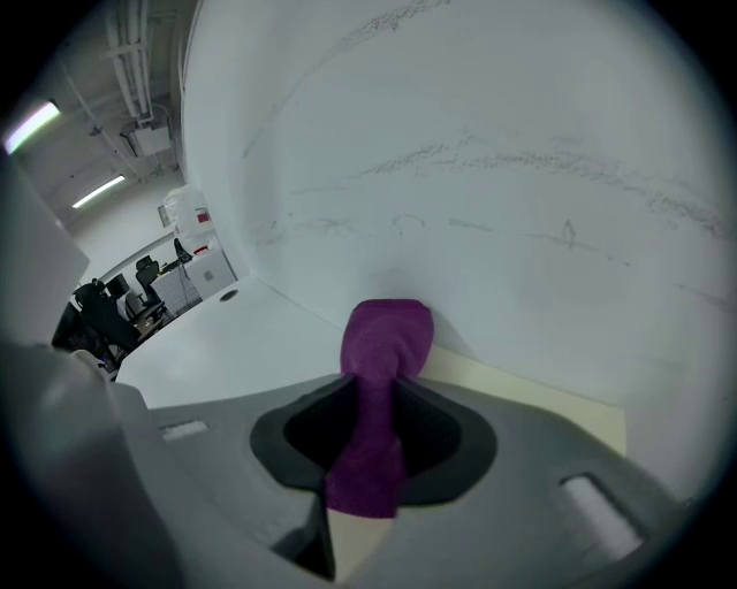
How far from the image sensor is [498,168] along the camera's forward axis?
6.5cm

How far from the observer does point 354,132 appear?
10.0cm

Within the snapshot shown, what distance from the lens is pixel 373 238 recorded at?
0.141 metres

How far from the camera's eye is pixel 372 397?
9.8 cm

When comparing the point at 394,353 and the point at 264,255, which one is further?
the point at 264,255

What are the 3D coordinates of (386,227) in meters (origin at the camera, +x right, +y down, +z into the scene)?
(0.012, -0.048, 0.128)

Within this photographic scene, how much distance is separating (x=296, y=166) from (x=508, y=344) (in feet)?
0.833

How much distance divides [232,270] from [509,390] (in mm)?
1525

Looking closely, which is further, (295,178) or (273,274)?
(273,274)

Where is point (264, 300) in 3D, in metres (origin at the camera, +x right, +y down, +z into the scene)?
(-0.275, 0.028, 0.408)

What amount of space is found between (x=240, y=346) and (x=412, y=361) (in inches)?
13.37

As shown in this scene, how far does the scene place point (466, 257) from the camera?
0.329 ft

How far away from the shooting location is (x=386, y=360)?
10.6cm

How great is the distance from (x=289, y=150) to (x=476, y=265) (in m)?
0.210

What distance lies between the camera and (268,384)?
221 millimetres

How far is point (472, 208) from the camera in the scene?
8.4 centimetres

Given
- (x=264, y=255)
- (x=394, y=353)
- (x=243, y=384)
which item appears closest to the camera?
(x=394, y=353)

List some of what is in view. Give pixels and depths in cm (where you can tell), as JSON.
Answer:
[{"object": "cloth", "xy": [390, 337], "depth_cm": 11.8}, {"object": "wall", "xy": [518, 174]}]
